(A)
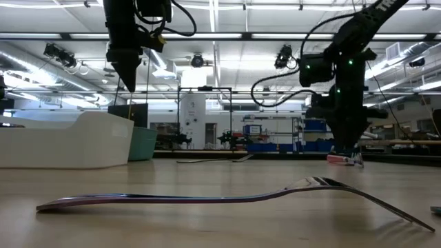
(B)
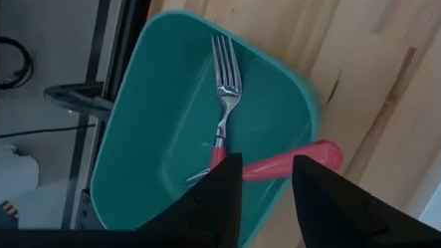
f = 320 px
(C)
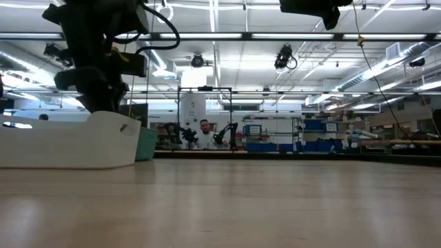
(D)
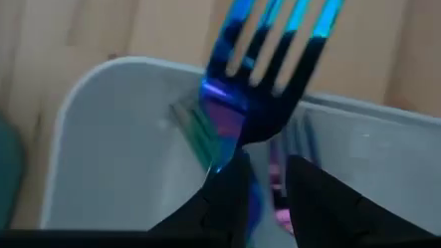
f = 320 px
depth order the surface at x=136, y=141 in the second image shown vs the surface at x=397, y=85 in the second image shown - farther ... the surface at x=136, y=141 in the second image shown
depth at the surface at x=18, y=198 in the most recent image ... 8.0in
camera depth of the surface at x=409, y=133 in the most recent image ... 5.4in
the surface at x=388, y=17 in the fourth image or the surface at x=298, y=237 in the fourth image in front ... the surface at x=298, y=237 in the fourth image
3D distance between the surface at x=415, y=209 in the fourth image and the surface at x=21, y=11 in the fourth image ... 9.3in
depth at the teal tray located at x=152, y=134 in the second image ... 12.3in
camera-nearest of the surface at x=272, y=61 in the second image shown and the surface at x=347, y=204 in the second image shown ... the surface at x=347, y=204 in the second image shown
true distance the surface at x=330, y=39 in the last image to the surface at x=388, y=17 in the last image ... 1.2in
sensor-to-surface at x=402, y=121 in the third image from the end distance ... 8.9in
